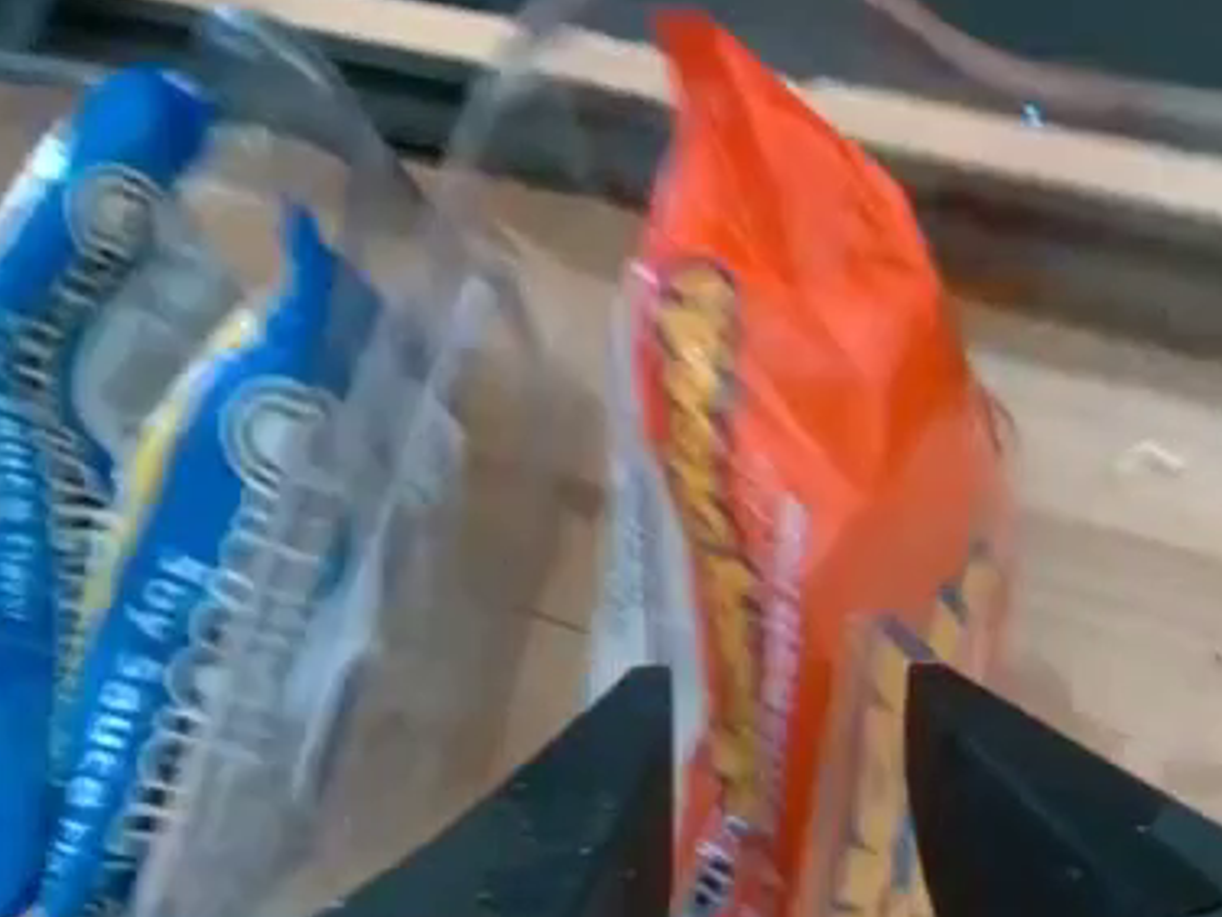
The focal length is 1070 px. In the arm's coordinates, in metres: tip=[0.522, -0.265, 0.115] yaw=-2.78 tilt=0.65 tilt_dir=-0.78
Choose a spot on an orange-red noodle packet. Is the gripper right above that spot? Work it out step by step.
Orange-red noodle packet: at (788, 421)
Going straight down, the gripper lands at: (808, 706)
Error right in the picture: about 0.000 m
Error up in the picture: about 0.028 m
Picture right, in the arm's axes = (cos(yaw), sin(yaw)) = (cos(-2.78), sin(-2.78)) = (-0.935, -0.354)
Picture up, in the arm's axes = (-sin(yaw), cos(yaw)) = (0.354, -0.935)
Move = error right * picture right + error up * picture up = 0.000 * (-0.935, -0.354) + 0.028 * (0.354, -0.935) = (0.010, -0.026) m
Goal = tip + move = (0.522, -0.265) + (0.010, -0.026) = (0.532, -0.291) m
Distance to move = sqrt(0.010^2 + (-0.026)^2) = 0.028 m
Lined up (within 0.02 m)? 0.028 >= 0.02, so no
